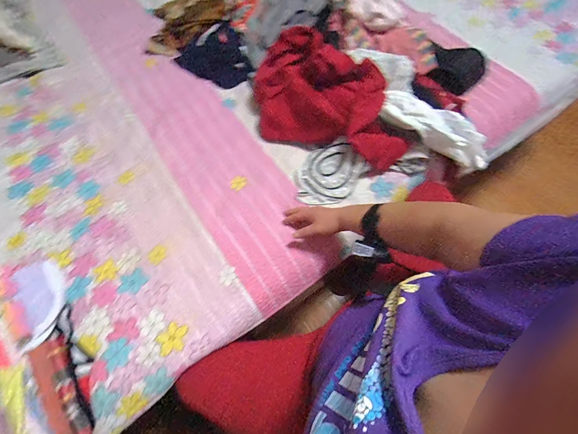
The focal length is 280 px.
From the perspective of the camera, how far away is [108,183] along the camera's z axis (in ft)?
2.32

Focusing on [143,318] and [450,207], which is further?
[143,318]

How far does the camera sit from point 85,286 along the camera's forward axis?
1.974 ft

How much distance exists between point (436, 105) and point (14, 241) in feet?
3.54

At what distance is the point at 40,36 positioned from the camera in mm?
894

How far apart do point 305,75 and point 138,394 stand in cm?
76.7

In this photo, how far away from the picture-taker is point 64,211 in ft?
2.22

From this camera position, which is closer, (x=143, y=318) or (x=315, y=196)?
(x=143, y=318)

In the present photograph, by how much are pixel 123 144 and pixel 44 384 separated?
551mm

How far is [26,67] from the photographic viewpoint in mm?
861

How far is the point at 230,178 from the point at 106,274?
351 mm

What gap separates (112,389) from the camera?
0.53 meters

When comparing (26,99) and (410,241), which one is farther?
(26,99)

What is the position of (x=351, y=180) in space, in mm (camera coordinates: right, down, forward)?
(154, -90, 700)

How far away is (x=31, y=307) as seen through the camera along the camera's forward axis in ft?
1.80

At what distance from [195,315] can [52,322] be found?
10.64 inches

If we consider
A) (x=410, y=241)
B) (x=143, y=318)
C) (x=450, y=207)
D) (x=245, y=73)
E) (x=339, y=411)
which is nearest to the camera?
(x=339, y=411)

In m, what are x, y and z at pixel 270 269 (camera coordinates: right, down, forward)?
(-0.040, 0.117, 0.634)

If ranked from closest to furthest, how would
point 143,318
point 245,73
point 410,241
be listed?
point 410,241, point 143,318, point 245,73

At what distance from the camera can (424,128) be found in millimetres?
645

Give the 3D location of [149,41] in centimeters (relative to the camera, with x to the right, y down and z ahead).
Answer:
(-44.4, -55.8, 90.3)

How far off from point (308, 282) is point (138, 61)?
2.772 ft

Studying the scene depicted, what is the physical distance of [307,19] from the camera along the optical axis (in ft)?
2.71
